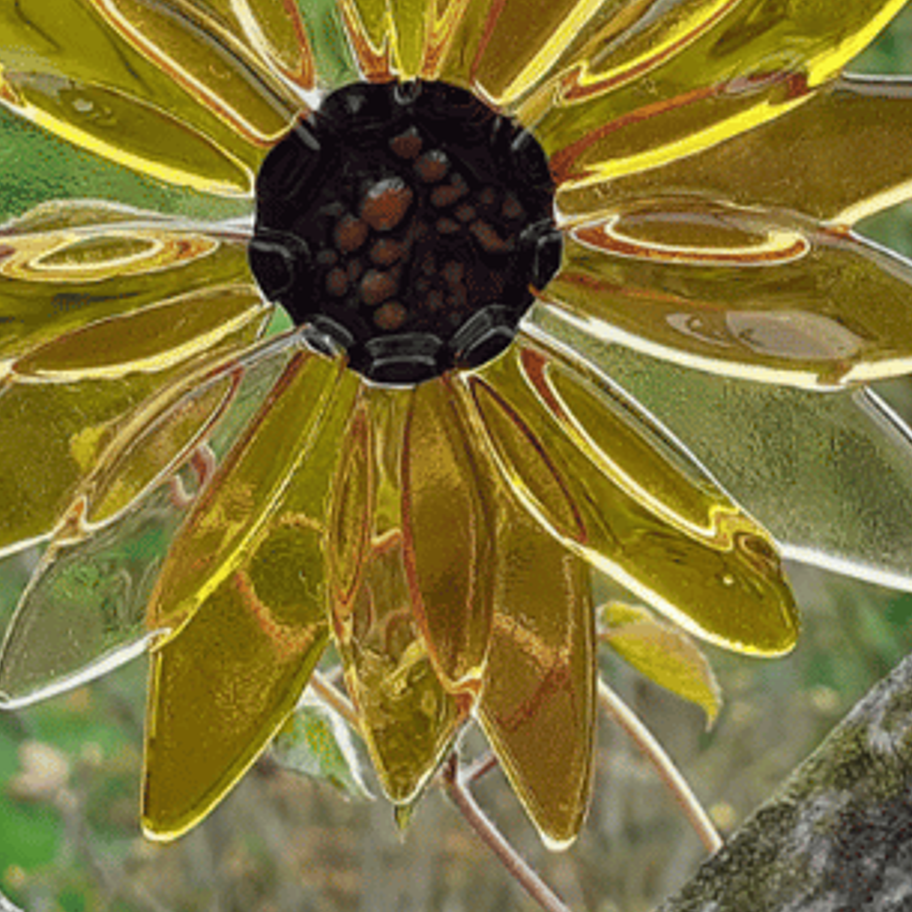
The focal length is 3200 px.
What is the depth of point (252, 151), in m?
0.38
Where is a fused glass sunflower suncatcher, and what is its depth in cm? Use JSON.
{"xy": [411, 207], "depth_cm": 38.3}
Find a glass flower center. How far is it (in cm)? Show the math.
Location: (405, 228)
Opposite edges: (258, 174), (548, 279)
Apparent span = sqrt((548 - 258)^2 + (279 - 174)^2) = 308 px
Real span ≈ 3.7 cm
Depth = focal length * real span / apparent span = 3200 * 3.7 / 308 = 38.4 cm
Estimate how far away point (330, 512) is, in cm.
38.9
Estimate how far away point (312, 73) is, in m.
0.38
